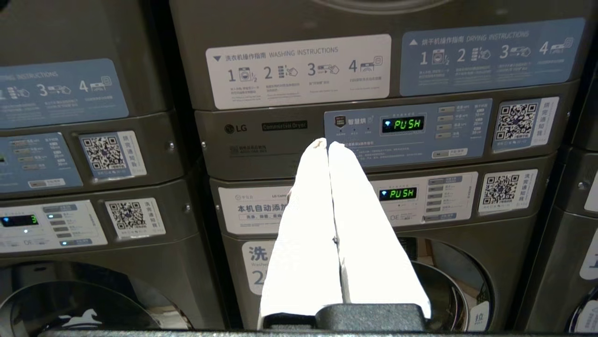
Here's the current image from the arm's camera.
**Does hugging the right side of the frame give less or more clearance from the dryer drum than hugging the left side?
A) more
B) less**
A

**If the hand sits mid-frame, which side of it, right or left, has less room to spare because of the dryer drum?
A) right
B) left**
B

